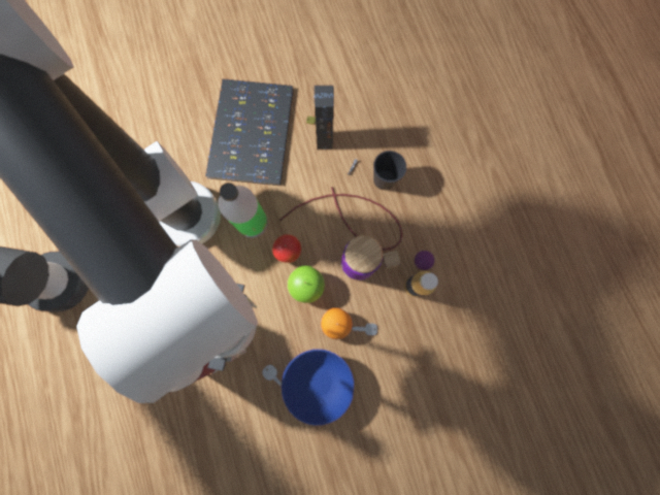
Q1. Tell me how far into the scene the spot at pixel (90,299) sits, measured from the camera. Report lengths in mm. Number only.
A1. 780

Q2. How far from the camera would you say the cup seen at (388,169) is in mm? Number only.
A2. 831

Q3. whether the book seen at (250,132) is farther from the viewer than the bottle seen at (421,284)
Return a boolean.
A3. True

